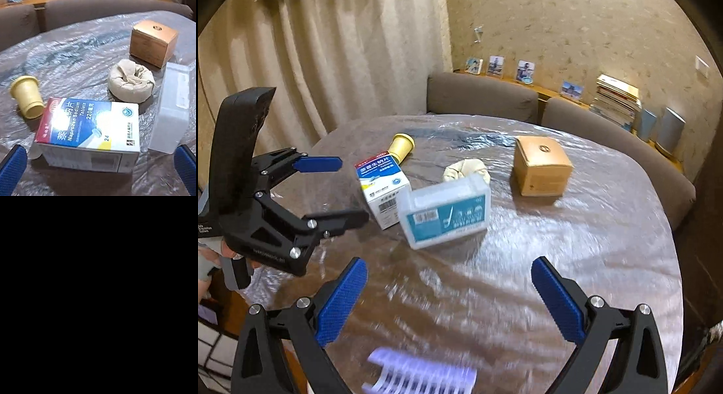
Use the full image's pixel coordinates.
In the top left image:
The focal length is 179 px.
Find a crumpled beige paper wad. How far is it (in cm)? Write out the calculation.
Position in the image: (132, 82)
Opposite edges: (108, 76), (154, 87)
Apparent size = √((154 − 108)² + (87 − 76)²) = 47 px
Actual size ≈ 5.4 cm
Depth = focal length × actual size / apparent size = 179 × 5.4 / 47 = 20.6 cm
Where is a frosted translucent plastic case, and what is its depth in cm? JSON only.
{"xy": [172, 110], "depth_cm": 13.2}
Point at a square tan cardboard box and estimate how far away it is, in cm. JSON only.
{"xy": [153, 42], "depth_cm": 23.3}
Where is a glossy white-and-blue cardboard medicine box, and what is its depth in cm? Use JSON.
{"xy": [90, 134], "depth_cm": 12.6}
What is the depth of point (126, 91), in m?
0.192
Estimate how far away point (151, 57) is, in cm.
24.9
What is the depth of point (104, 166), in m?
0.136
